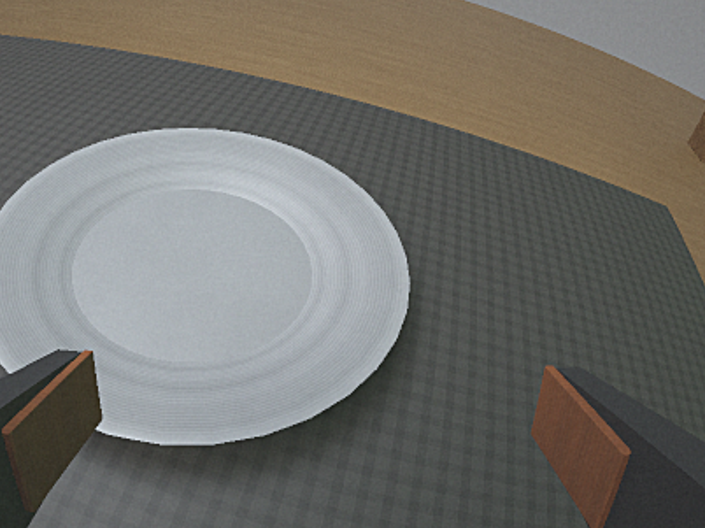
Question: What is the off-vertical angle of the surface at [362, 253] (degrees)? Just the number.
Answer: 71

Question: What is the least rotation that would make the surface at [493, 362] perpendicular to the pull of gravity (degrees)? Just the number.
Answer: 0

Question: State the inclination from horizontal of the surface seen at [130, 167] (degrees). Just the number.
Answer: 19

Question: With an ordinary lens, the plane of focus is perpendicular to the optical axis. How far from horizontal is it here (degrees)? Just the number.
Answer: 48

